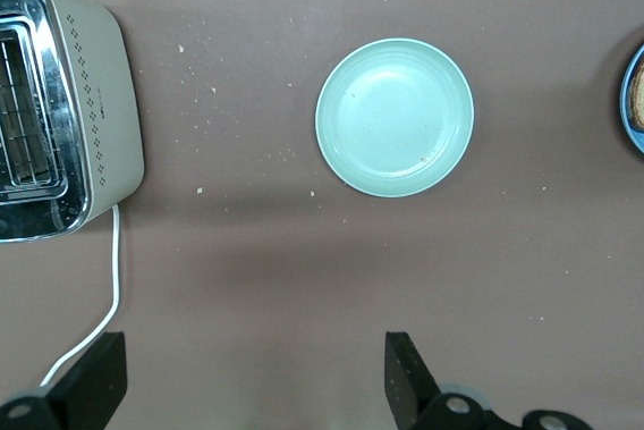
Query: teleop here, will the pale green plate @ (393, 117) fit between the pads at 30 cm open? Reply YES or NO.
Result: YES
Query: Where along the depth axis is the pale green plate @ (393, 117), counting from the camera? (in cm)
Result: 56.7 cm
